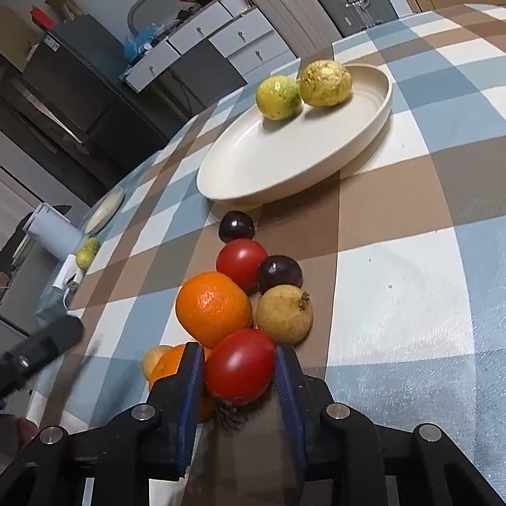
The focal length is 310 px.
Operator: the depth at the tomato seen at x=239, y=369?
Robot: 0.124 m
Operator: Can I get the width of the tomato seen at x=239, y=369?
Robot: 0.028 m
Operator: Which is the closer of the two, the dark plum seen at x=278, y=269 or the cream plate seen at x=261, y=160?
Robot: The dark plum
